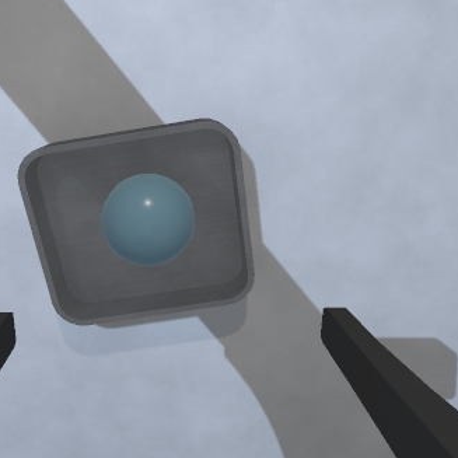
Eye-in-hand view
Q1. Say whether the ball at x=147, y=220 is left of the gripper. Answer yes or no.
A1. Yes

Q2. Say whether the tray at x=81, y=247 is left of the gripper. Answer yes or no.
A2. Yes

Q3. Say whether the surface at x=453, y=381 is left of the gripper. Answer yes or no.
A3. No

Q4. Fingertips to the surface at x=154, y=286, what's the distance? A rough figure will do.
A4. Looks like 0.17 m.

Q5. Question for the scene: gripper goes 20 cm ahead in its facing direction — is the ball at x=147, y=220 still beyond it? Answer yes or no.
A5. No

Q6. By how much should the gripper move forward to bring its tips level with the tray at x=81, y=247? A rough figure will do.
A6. That'd be 0.15 m.

